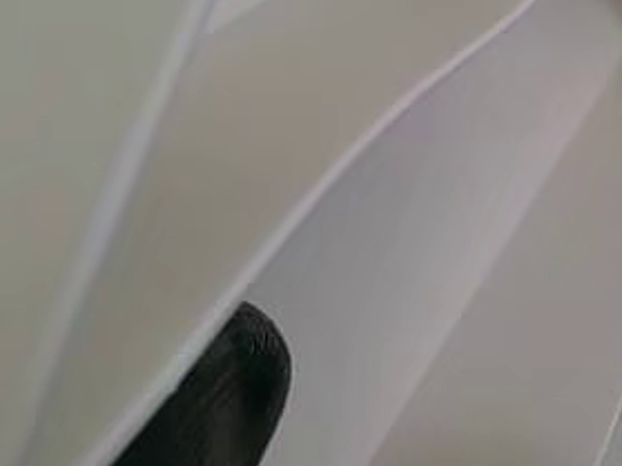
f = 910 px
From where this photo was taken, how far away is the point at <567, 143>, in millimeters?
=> 239
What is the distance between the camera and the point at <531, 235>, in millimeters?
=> 221
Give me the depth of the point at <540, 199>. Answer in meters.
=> 0.228
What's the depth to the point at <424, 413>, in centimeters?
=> 19.3
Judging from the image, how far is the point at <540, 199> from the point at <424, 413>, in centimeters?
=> 6.8
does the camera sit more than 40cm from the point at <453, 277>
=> no
